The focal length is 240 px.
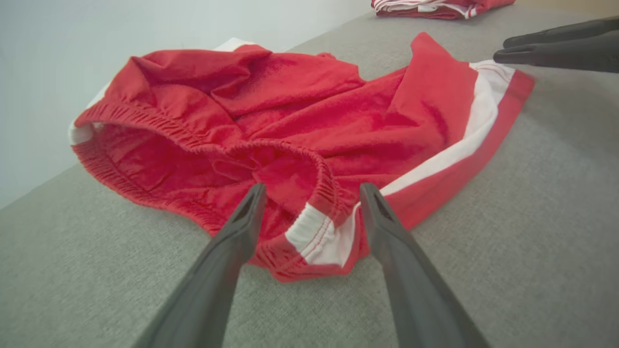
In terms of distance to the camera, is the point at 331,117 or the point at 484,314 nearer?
the point at 484,314

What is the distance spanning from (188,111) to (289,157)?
0.09m

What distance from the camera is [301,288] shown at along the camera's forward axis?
133 mm

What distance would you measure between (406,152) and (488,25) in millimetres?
363

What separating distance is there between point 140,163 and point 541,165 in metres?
0.30

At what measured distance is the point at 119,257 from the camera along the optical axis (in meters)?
0.16

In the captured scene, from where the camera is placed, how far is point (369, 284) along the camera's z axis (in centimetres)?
13.0

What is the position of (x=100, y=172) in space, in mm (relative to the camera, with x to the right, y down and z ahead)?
(-147, -8, 158)

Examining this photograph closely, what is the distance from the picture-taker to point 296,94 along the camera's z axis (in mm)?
205

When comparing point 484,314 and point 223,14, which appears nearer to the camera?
point 484,314

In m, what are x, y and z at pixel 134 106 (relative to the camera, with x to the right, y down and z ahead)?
(-0.118, -0.052, 0.153)

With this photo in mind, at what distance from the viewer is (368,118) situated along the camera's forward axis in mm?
193

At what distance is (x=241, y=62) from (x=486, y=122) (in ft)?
0.65

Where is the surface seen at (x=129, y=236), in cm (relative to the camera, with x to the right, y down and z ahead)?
(-13.7, 4.0, 17.3)

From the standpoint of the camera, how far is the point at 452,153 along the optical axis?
0.15 metres

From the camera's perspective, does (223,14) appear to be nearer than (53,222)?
No

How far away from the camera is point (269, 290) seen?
13.5 centimetres

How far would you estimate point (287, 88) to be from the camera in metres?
0.21

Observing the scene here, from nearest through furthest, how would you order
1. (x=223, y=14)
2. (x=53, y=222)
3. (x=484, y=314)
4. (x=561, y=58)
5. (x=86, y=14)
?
(x=484, y=314) → (x=561, y=58) → (x=53, y=222) → (x=86, y=14) → (x=223, y=14)

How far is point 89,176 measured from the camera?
0.794ft

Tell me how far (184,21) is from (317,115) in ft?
1.41

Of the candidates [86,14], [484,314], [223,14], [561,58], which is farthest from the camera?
[223,14]

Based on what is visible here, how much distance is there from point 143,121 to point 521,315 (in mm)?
244
